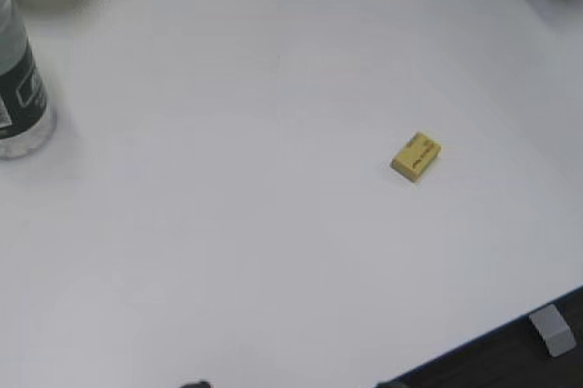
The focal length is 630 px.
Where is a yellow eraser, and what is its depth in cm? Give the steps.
Pixel: (422, 150)
Endpoints: (402, 173), (430, 139)
Apparent span = √((430 − 402)² + (173 − 139)²) = 44 px
Physical span ≈ 3.3 cm
Distance = focal length × physical span ÷ apparent span = 630 × 3.3 ÷ 44 = 47.2 cm
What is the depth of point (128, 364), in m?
0.37
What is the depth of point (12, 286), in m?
0.39
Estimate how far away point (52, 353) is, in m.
0.37
